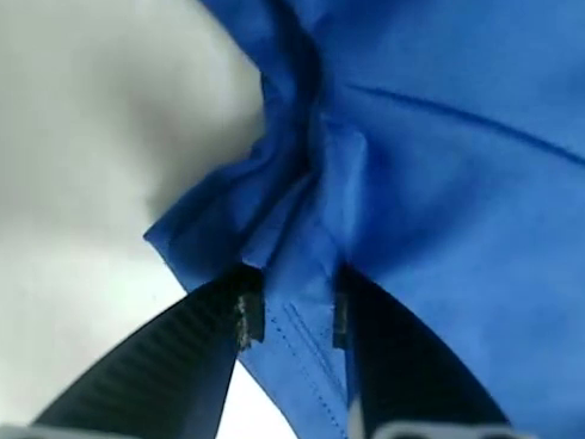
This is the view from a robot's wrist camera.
The spot at (254, 410) and the spot at (158, 117) differ in depth, and the closer of them is the spot at (158, 117).
The spot at (153, 311) and the spot at (0, 115) differ in depth, and the closer of them is the spot at (0, 115).
The distance separating the spot at (158, 117) and the spot at (552, 298) is roughly 96 millimetres.
Going straight from the spot at (283, 121) to the spot at (153, 311) covers 64 millimetres.
The depth of the spot at (287, 288) is 124 millimetres.
The camera sees the spot at (552, 298) at a depth of 126 millimetres.
Judging by eye, the spot at (283, 121) is 107 millimetres from the camera.
